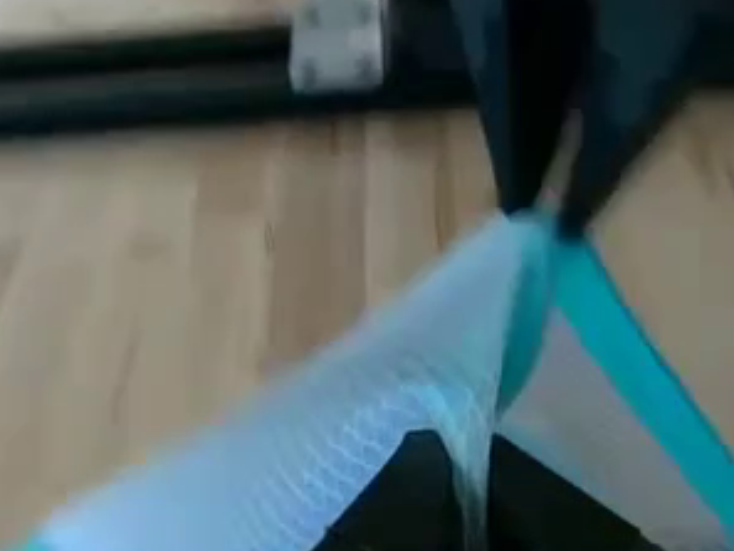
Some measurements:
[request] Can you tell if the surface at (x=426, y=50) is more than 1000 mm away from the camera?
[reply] No.
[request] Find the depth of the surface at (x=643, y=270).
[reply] Somewhere near 368 mm.
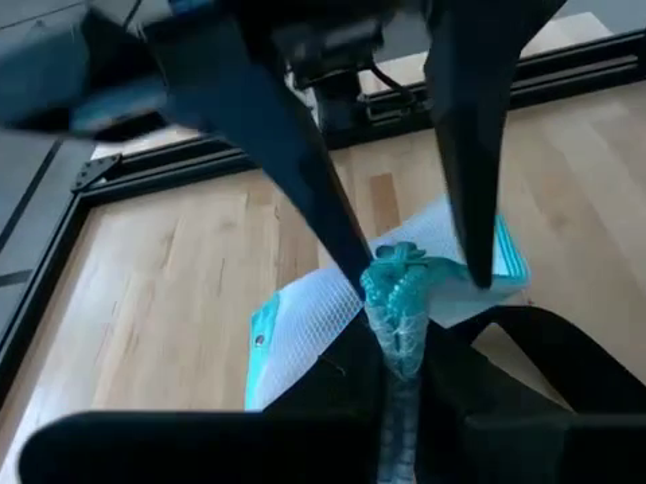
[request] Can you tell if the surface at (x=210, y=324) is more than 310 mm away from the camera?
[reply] Yes.
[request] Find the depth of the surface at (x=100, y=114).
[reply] Somewhere near 123 mm.
